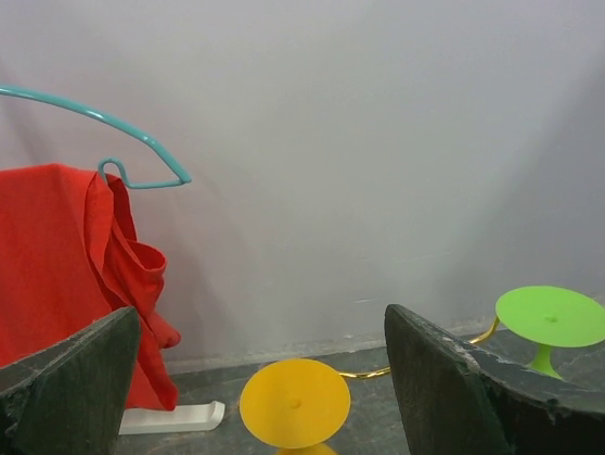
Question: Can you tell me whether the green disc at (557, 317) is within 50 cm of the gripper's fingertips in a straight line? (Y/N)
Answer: Y.

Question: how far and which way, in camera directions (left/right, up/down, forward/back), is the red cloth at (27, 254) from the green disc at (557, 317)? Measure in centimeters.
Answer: Left 45.0 cm, up 5.0 cm, forward 6.9 cm.

